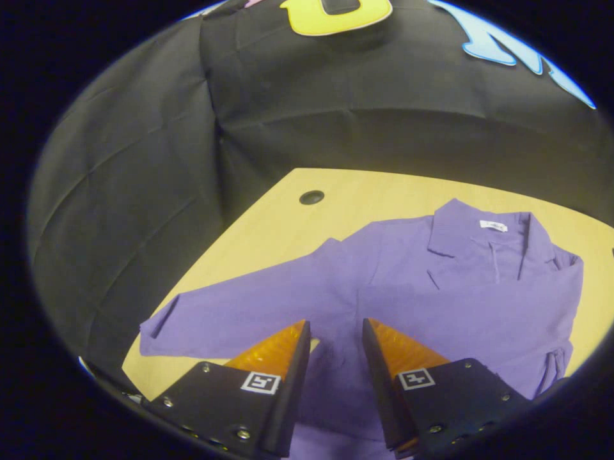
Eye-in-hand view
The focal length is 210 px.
Question: At what distance from the camera does the wooden table near 281,223 appear? Tell me briefly.
Answer: Somewhere near 0.379 m.

Question: what depth is the surface at 396,340 at
Tell me briefly.
Answer: I'd say 0.099 m.

Question: Find the depth of the surface at 456,211. Tell me briefly.
Answer: Depth: 0.263 m.

Question: The surface at 272,146 is less than 0.8 m from camera, true? Write 1 for yes and 0 for no.
Answer: 1

Question: The surface at 193,114 vs the surface at 501,208: how much deeper into the scene is the first? Tell me briefly.
Answer: by 0.320 m

Question: the depth at the surface at 496,289? Tell me briefly.
Answer: Estimated at 0.153 m.

